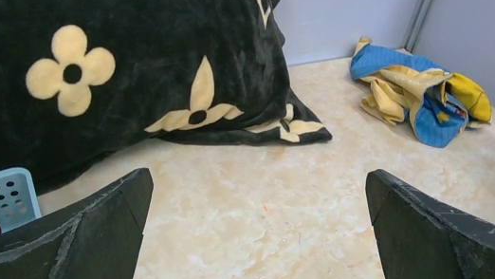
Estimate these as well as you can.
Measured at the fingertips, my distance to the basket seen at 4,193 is 42 centimeters.
